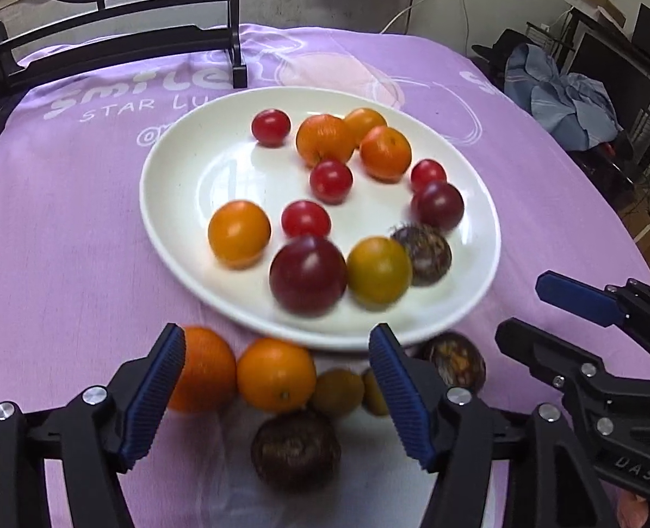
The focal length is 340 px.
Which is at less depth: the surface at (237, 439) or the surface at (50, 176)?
The surface at (237, 439).
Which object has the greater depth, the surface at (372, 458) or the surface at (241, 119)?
The surface at (241, 119).
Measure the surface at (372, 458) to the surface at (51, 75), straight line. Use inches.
21.1 inches.
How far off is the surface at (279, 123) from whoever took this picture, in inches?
10.0 inches.
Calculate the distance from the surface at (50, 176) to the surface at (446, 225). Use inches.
12.8 inches.
